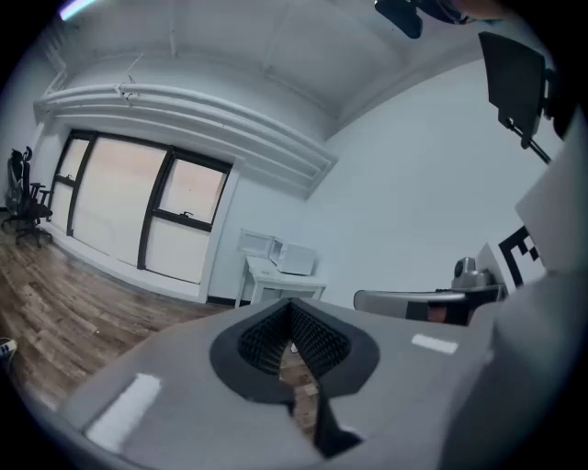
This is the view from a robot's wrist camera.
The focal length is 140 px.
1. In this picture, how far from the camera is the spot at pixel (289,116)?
154.2 cm
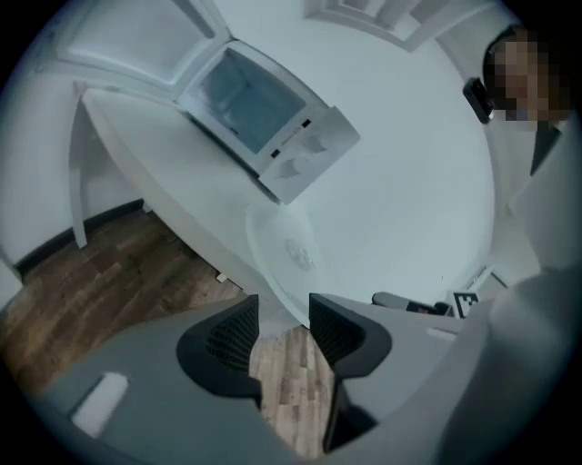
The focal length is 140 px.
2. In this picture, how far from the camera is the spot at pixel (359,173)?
62.3 cm
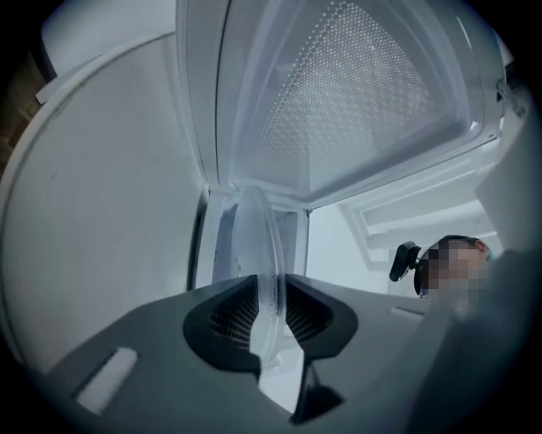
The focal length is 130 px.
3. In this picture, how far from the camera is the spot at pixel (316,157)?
13.0 cm
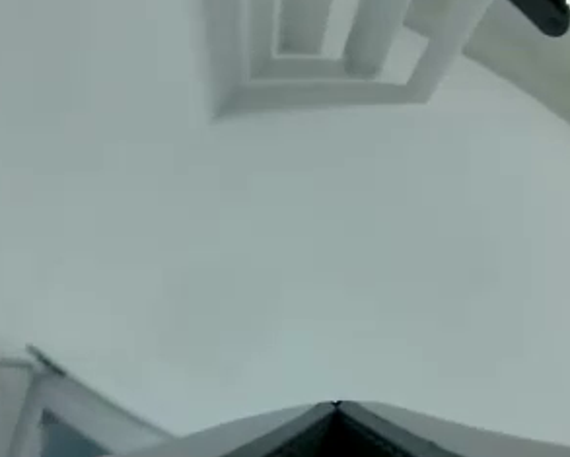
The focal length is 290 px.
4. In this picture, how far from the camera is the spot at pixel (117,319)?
51.4 cm
